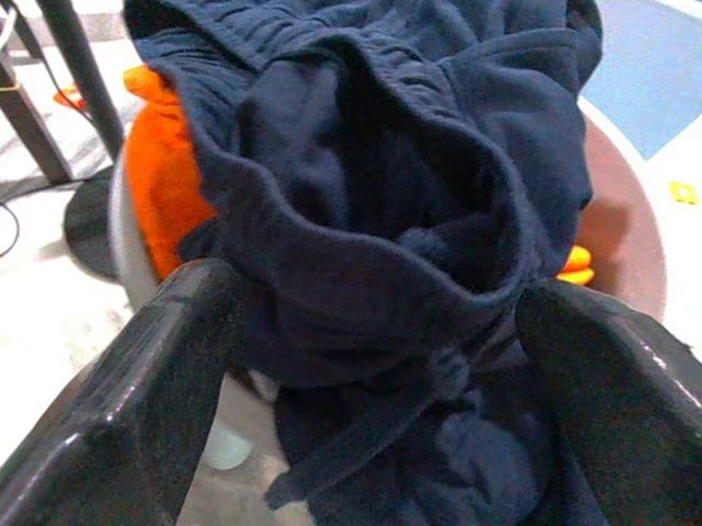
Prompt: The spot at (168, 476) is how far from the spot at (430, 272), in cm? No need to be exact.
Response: 6

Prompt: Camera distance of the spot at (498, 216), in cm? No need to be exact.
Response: 11

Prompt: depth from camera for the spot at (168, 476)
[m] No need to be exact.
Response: 0.07

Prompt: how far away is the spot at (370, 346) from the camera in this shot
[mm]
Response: 126

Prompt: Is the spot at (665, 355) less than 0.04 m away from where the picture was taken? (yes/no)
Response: no

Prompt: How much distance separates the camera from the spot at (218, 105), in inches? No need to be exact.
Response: 6

